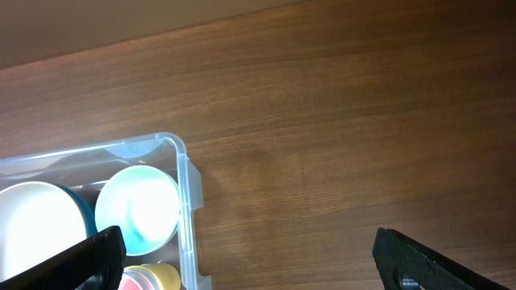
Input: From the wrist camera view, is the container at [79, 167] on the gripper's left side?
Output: Yes
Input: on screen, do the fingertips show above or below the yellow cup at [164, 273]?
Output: Above
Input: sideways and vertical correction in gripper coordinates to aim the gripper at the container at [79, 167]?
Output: Left by 25.3 centimetres and down by 11.3 centimetres
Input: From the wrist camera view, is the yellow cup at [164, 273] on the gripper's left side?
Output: Yes
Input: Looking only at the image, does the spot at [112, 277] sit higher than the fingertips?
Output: No
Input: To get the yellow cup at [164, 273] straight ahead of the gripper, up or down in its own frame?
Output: Down
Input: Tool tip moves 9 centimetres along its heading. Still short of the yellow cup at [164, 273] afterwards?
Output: Yes
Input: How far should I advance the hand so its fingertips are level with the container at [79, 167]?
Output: 24.8 centimetres
